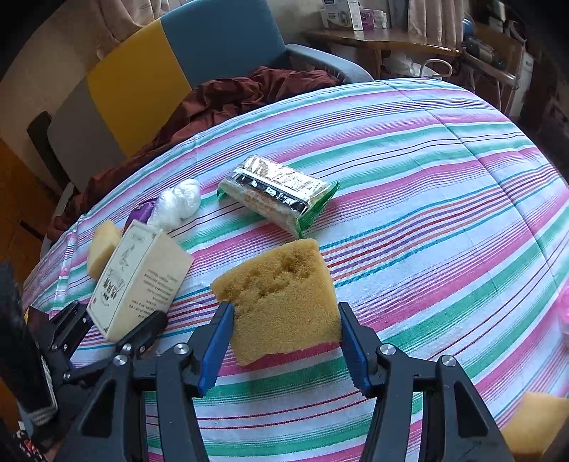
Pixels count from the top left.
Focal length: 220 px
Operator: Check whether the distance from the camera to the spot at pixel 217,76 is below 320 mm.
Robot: No.
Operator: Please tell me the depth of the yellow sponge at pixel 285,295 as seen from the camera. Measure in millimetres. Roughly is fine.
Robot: The camera is 110 mm from the yellow sponge at pixel 285,295.
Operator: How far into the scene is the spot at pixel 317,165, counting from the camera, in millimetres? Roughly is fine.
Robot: Roughly 201 mm from the viewpoint.
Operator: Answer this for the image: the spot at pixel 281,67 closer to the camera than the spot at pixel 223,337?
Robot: No.
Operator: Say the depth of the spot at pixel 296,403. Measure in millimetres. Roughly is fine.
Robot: Maybe 111 mm.
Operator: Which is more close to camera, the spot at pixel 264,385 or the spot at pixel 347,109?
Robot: The spot at pixel 264,385, I think.
